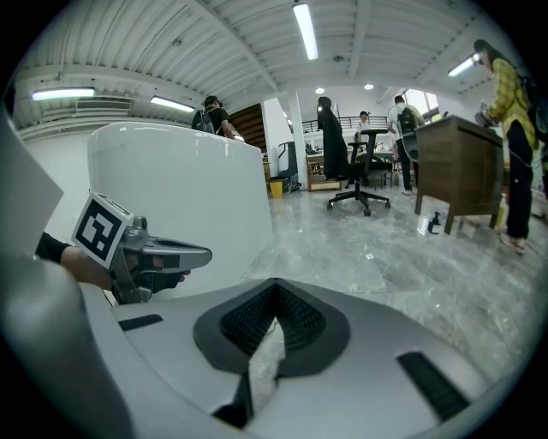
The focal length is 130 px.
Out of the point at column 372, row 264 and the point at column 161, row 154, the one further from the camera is the point at column 372, row 264.
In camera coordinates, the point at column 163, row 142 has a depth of 8.8 inches.
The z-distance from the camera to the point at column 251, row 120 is 145.3 inches.
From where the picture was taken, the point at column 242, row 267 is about 20.8 inches away.
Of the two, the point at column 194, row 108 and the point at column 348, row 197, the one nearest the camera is the point at column 348, row 197.
